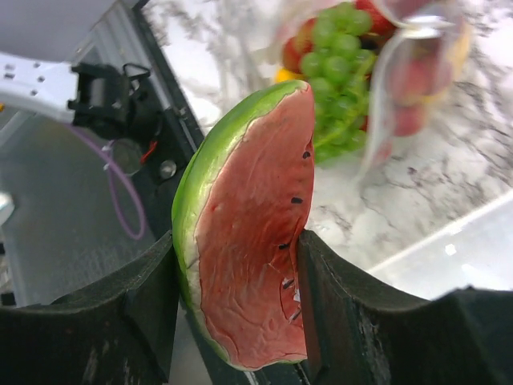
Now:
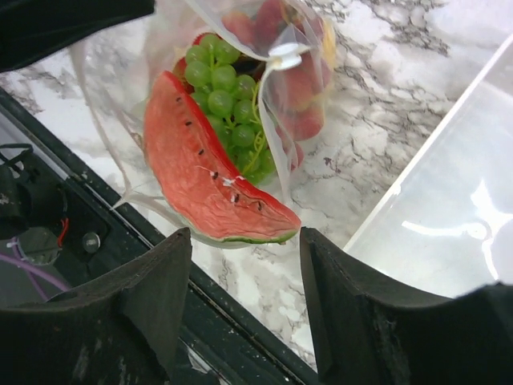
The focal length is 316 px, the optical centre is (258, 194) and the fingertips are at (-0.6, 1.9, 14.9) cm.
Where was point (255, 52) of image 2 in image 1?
[394, 17]
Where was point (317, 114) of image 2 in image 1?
[420, 115]
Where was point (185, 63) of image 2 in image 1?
[314, 23]
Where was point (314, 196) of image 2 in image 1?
[384, 200]
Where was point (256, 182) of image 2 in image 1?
[333, 155]
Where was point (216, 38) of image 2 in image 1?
[352, 8]
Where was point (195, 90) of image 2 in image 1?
[316, 49]
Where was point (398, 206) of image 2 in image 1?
[471, 241]
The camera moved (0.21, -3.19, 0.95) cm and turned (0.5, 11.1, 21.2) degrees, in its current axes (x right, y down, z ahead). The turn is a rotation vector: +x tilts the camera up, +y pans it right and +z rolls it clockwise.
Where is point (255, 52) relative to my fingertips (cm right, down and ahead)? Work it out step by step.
Same point in image 1: (394, 17)
Lens distortion: small
Without the rotation = (394, 17) rotated by (-0.5, -11.1, -21.2) degrees = (260, 3)
Parallax in y = 3 - 52 = -49 px
Pixels from centre = 3 - 194 = -191 px
Depth = (focal length * move down - pixels from centre * move ahead) / parallax = (316 * (-3.19) - (-191) * 0.95) / (-49) = (-1008.04 - (-181.45)) / (-49) = -826.59 / (-49) = 16.9 cm
Right of the camera = (x - centre x) * depth / focal length = (255 - 258) * 16.9 / 316 = -0.2 cm
Down from the camera = (y - centre y) * depth / focal length = (52 - 194) * 16.9 / 316 = -7.6 cm
From the fingertips = (right, down, depth) - fingertips = (-0.2, -7.6, 16.9) - (-0.6, 1.9, 14.9) = (0.4, -9.5, 2.0) cm
Between the fingers? no
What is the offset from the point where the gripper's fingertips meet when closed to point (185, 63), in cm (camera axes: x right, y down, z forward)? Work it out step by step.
Same point in image 1: (314, 23)
Lens distortion: small
Without the rotation = (314, 23) rotated by (-0.5, -11.1, -21.2) degrees = (189, 28)
Parallax in y = 28 - 63 = -35 px
Pixels from centre = 28 - 194 = -166 px
Depth = (focal length * move down - pixels from centre * move ahead) / parallax = (316 * (-3.19) - (-166) * 0.95) / (-35) = (-1008.04 - (-157.7)) / (-35) = -850.34 / (-35) = 24.3 cm
Right of the camera ~ -5.7 cm
Down from the camera ~ -10.2 cm
From the fingertips = (right, down, depth) - fingertips = (-5.7, -10.2, 24.3) - (-0.6, 1.9, 14.9) = (-5.1, -12.1, 9.4) cm
Between the fingers? no
